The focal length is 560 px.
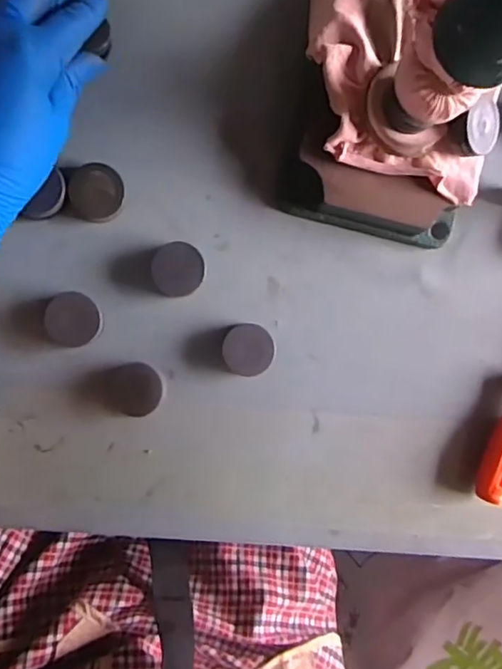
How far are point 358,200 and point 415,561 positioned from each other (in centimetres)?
57.6

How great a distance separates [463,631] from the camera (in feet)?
2.086

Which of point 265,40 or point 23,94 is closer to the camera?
point 23,94

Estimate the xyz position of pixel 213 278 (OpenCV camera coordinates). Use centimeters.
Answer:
(-2.4, -3.6, 36.0)

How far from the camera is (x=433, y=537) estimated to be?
1.252ft

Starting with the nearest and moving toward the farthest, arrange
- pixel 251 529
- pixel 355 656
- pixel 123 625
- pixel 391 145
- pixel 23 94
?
pixel 23 94 → pixel 391 145 → pixel 251 529 → pixel 123 625 → pixel 355 656

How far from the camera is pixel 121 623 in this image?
1.363 feet

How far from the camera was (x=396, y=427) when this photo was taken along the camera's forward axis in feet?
1.239

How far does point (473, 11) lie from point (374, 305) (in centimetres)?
18.7

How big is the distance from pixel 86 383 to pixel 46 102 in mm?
160

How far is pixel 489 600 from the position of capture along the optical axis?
2.160ft

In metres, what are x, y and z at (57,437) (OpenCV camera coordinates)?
(-0.121, 0.065, 0.350)

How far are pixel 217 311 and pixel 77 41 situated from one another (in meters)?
0.169

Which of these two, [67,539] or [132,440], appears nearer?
[132,440]

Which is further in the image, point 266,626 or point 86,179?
point 266,626

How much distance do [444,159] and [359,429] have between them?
17.8cm

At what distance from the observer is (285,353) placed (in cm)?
36.8

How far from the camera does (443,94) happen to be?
27.9 cm

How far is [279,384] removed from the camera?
0.367m

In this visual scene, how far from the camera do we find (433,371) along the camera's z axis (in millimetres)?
380

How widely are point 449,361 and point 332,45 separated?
0.210 m

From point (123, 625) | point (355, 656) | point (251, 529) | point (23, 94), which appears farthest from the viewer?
point (355, 656)

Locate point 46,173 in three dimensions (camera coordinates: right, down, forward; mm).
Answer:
(-113, -89, 316)
